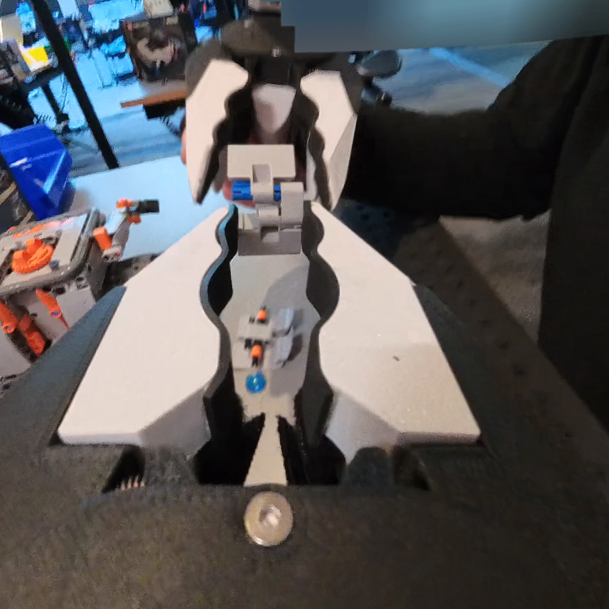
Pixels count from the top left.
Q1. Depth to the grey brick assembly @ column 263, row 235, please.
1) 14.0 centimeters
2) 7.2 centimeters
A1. 1) 14.0 centimeters

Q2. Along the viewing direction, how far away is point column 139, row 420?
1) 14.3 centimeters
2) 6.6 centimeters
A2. 2) 6.6 centimeters

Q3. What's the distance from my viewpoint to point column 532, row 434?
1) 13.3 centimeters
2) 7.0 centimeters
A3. 2) 7.0 centimeters

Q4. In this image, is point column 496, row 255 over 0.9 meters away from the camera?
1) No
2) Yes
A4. 2) Yes

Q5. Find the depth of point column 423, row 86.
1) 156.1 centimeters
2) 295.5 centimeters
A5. 2) 295.5 centimeters

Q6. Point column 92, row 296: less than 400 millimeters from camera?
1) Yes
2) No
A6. 1) Yes

